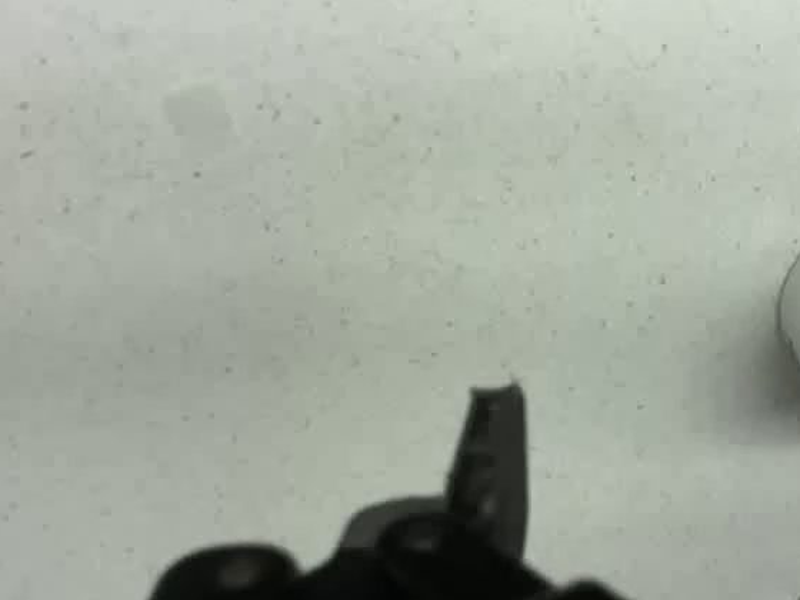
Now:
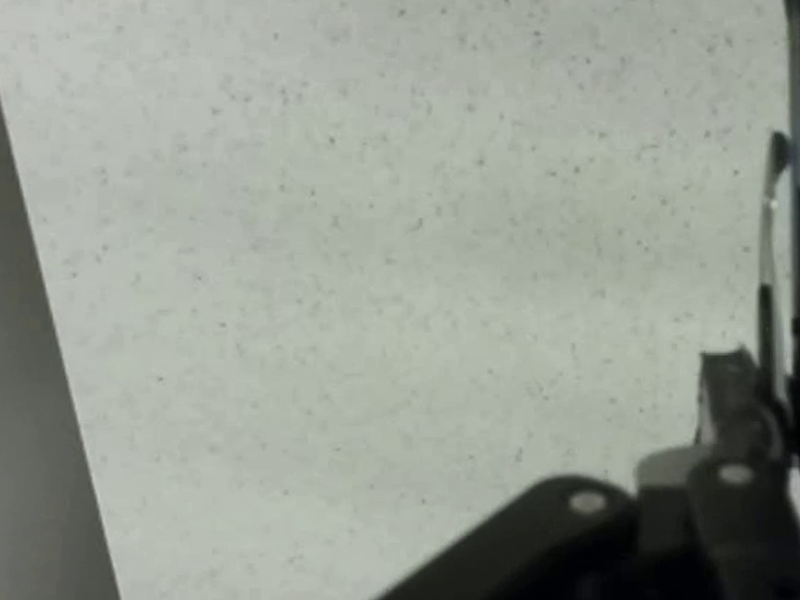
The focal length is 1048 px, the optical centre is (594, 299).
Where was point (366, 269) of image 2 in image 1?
[262, 470]
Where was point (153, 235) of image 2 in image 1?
[61, 482]
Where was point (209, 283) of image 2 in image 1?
[116, 514]
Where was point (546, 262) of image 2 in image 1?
[415, 431]
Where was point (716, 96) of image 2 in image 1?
[530, 281]
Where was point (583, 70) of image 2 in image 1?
[429, 279]
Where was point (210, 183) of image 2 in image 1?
[116, 426]
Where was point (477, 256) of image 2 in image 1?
[358, 438]
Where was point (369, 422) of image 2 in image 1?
out of view
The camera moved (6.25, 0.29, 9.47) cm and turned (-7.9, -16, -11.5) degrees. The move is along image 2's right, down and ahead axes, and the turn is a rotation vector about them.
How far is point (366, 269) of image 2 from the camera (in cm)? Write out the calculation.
In image 1: (262, 470)
Lens distortion: small
Without the rotation = (262, 470) rotated by (7.9, 16, 11.5) degrees = (554, 282)
Disparity in x = 554 - 366 = 188 px
Pixels from centre = 554 - 594 = -40 px
Depth = (focal length · move right - pixels from centre · move ahead) / disparity = (1048 · 6.25 - (-40) · 9.47) / 188 = (6550 - (-378.8)) / 188 = 6928.8 / 188 = 36.9 cm
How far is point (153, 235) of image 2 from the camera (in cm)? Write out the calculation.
In image 1: (61, 482)
Lens distortion: small
Without the rotation = (61, 482) rotated by (7.9, 16, 11.5) degrees = (384, 255)
Disparity in x = 384 - 153 = 231 px
Pixels from centre = 384 - 594 = -210 px
Depth = (focal length · move right - pixels from centre · move ahead) / disparity = (1048 · 6.25 - (-210) · 9.47) / 231 = (6550 - (-1988.7)) / 231 = 8538.7 / 231 = 37.0 cm
